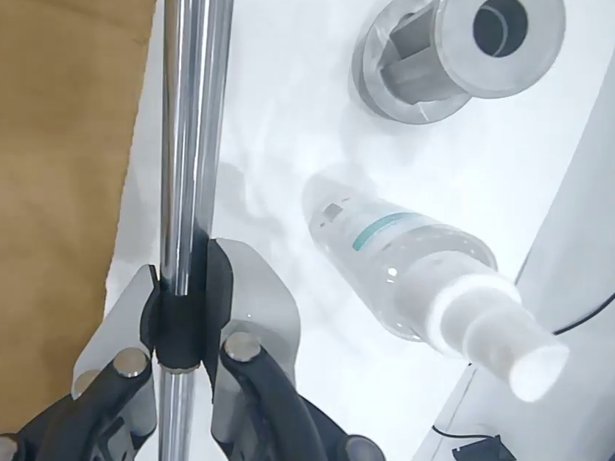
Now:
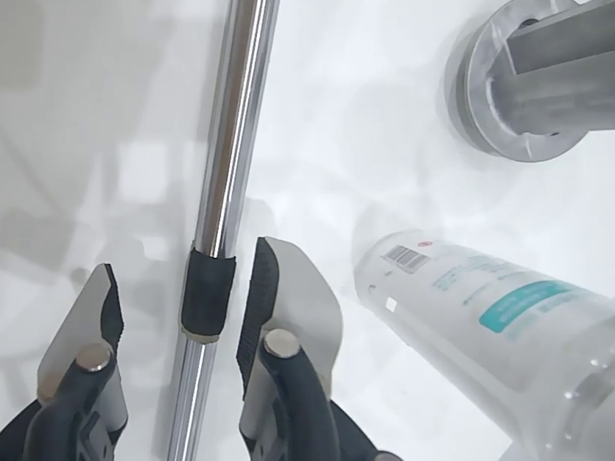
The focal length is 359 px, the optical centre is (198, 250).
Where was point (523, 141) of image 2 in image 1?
[418, 108]
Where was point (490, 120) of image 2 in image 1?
[386, 98]
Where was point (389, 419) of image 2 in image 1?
[361, 339]
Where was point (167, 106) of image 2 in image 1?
[151, 128]
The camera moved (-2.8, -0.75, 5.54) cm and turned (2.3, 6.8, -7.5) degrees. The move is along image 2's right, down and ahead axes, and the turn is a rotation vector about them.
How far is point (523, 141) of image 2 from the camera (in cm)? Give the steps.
Same point in image 1: (418, 108)
Lens distortion: too large to triangulate
Depth ≈ 12.4 cm
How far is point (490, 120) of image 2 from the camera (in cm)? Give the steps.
Same point in image 1: (386, 98)
Lens distortion: too large to triangulate
Depth ≈ 12.4 cm
